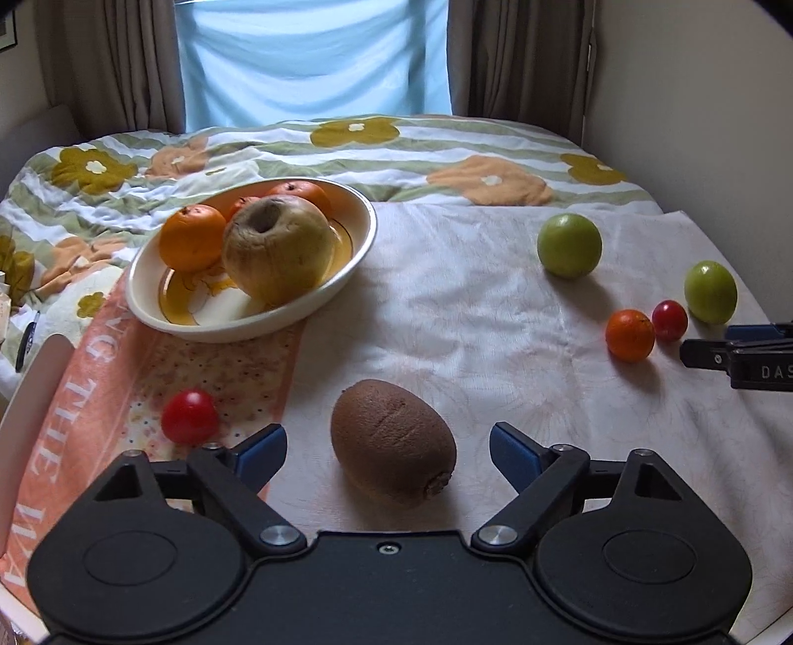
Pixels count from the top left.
**what is distance of the small red tomato located at (190, 416) to the camera**
7 inches

**what is distance of the cream bowl located at (347, 268) to the camera**
9 inches

**what is distance of the brown kiwi located at (393, 442) to the camera**
6 inches

**what is distance of the yellowish apple located at (279, 248) to the camera**
8 inches

**what is distance of the pink printed cloth located at (89, 377) to the camera**
8 inches

**Looking at the brown kiwi located at (393, 442), how wide is it?**
2 inches

